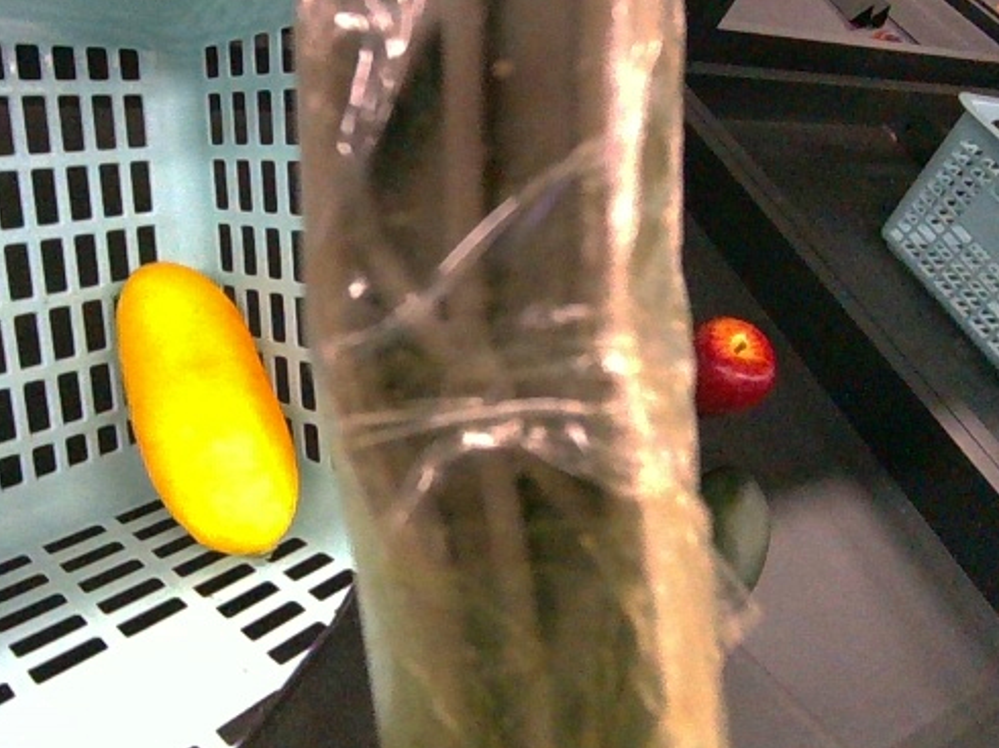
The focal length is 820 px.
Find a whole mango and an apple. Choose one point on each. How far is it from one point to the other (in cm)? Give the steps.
Whole mango: pixel (208, 404), depth ≈ 31.0 cm
Apple: pixel (737, 361), depth ≈ 67.3 cm
Difference across the image ≈ 34.6 cm
Depth difference = 67.3 − 31.0 = 36.3 cm
Straight-line distance = √(difference across the image² + depth difference²) = √(34.6² + 36.3²) = 50.1 cm
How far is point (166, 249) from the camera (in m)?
0.35
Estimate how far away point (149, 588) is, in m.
0.29
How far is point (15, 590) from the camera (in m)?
0.29
